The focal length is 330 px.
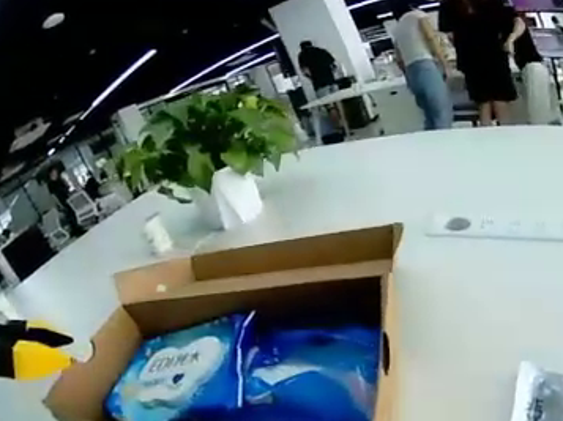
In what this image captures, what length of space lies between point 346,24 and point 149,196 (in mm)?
5035

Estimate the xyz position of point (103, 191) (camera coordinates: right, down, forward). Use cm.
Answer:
(-289.0, -40.8, 492.9)

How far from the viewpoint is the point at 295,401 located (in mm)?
192

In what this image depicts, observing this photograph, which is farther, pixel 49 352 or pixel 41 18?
pixel 41 18

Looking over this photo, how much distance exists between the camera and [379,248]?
1.255 feet

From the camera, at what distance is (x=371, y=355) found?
202mm

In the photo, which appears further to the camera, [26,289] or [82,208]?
[82,208]

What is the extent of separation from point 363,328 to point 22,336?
0.956 ft

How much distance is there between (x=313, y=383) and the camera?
19.6cm

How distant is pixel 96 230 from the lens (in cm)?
137.7

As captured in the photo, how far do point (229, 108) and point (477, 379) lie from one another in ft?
1.929

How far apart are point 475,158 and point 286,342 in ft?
1.973

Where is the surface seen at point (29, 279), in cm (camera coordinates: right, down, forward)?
(-107.6, 25.6, 110.6)

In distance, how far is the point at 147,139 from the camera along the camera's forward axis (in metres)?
0.624

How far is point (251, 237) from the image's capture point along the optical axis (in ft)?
2.029

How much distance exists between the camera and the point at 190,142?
0.595 m

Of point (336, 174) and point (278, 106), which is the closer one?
point (278, 106)

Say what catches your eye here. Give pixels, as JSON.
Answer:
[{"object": "table", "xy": [529, 287]}]
